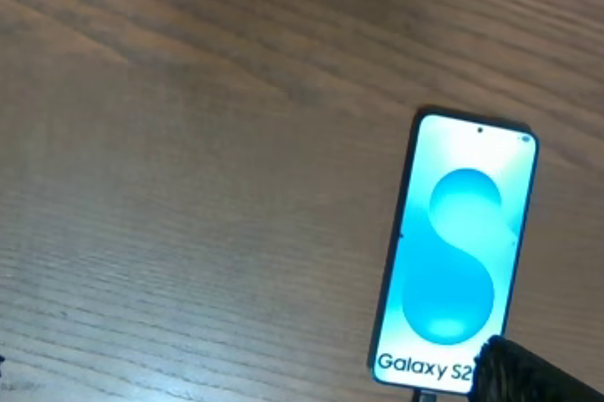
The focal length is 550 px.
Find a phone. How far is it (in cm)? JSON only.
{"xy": [472, 151], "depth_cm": 30.8}
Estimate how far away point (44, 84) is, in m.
0.289
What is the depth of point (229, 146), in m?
0.301
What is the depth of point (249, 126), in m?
0.302
